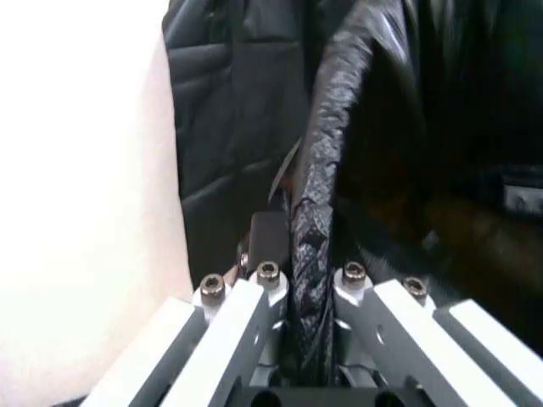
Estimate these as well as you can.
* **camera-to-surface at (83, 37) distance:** 29.8 centimetres.
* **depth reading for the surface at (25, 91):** 29.6 centimetres.
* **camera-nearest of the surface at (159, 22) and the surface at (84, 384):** The surface at (159, 22).
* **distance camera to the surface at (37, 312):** 37.4 centimetres.
